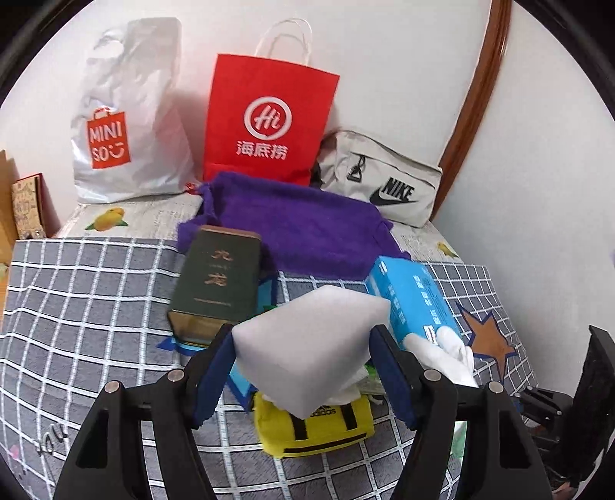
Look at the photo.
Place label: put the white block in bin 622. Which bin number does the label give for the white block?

The label gives bin 622.

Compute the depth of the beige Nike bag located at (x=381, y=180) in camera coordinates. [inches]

18.8

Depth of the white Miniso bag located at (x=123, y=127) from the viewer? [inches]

8.9

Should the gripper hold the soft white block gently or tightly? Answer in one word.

Gently

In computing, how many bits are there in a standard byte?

Eight bits

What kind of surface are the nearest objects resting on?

They are resting on a grey checked cloth.

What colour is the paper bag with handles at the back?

Bright red

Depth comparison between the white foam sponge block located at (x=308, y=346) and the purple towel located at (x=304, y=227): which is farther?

purple towel

